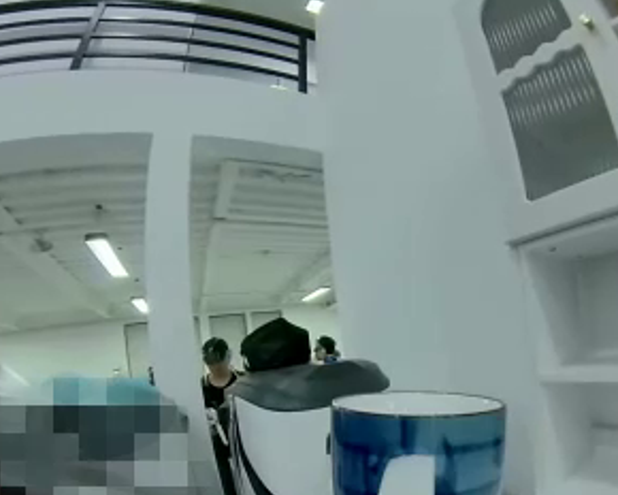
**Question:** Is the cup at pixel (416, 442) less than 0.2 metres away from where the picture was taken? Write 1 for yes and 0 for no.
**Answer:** 1

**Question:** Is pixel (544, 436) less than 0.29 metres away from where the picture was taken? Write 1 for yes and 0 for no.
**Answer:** 0

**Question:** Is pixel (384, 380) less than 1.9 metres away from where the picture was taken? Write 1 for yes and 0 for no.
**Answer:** 1

